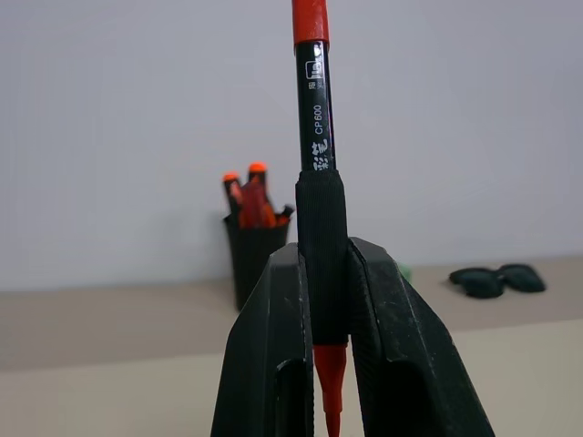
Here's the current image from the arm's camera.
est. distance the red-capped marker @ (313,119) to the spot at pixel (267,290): 0.052m.
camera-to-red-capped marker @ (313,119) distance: 0.101m.
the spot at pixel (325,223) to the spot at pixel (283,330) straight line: 0.038m.
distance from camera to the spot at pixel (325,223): 0.094m.
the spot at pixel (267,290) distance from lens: 0.072m.
